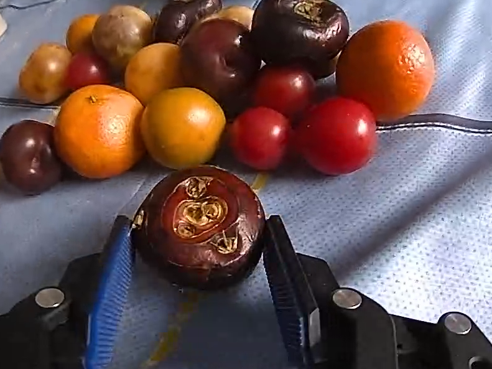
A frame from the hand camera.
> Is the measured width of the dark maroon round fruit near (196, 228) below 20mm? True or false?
False.
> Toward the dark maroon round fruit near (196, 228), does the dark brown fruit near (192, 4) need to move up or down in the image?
Down.
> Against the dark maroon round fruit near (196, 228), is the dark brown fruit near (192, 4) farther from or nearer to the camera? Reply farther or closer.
Farther.
